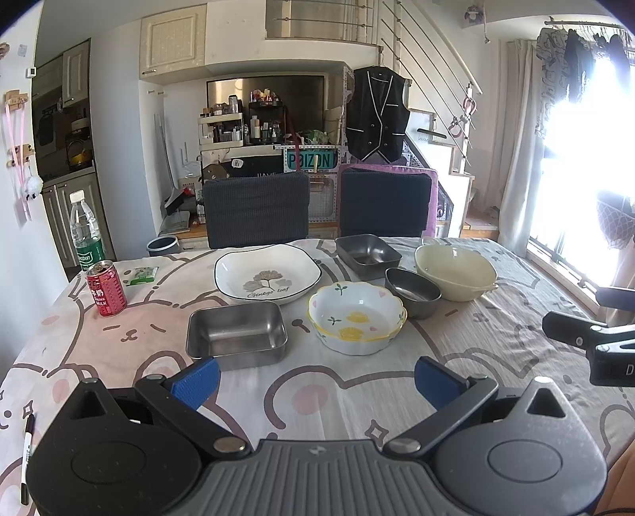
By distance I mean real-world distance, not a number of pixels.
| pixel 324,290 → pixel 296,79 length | 2.32 m |
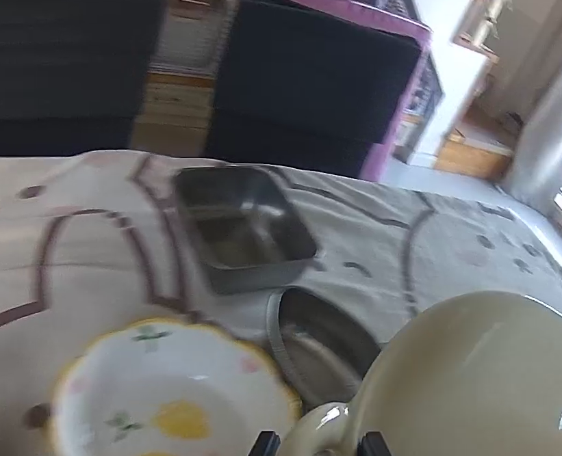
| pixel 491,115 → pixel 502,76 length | 0.27 m |
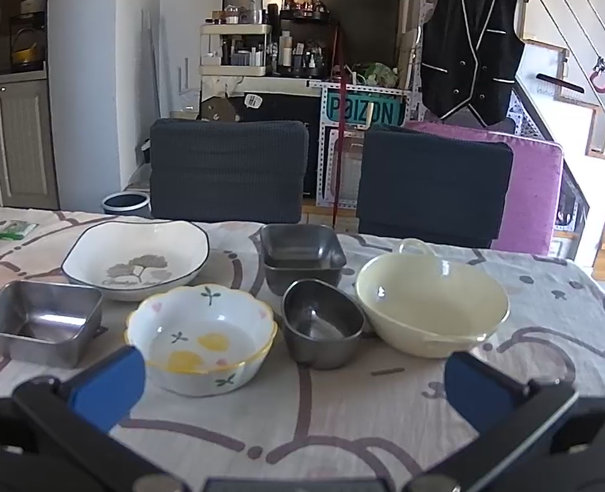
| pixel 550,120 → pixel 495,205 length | 1.22 m |
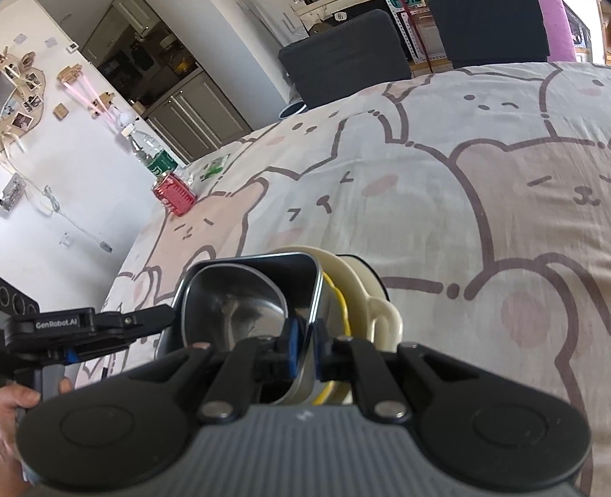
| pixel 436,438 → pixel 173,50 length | 2.76 m |
